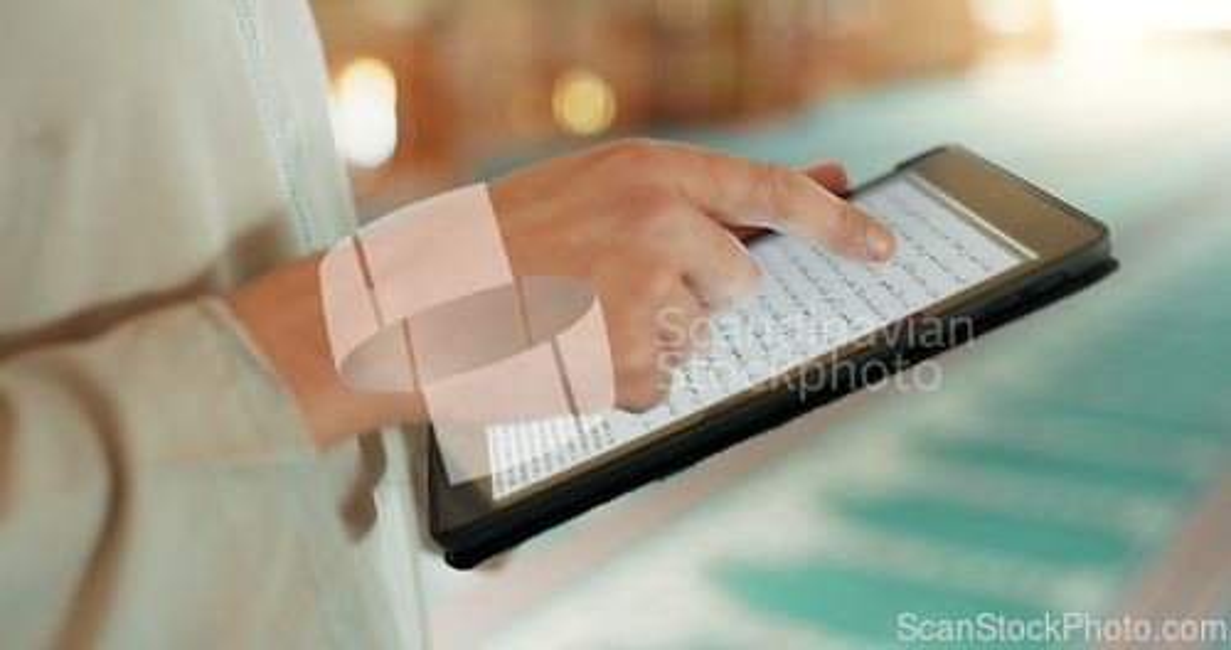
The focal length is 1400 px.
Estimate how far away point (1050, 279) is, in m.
0.384
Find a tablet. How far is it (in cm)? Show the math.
Pixel: (793, 343)
Endpoints: (434, 535), (1064, 205)
Apparent span = √((1064 - 434)² + (535 - 205)²) = 711 px
Actual span ≈ 19.4 cm
Distance from the camera = focal length × actual span / apparent span = 1400 × 19.4 / 711 = 38.2 cm
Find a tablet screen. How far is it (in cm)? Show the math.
Pixel: (784, 326)
Endpoints: (493, 483), (986, 222)
Apparent span = √((986 - 493)² + (483 - 222)²) = 558 px
Actual span ≈ 15.6 cm
Distance from the camera = focal length × actual span / apparent span = 1400 × 15.6 / 558 = 39.1 cm
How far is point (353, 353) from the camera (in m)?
0.315
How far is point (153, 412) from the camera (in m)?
0.297
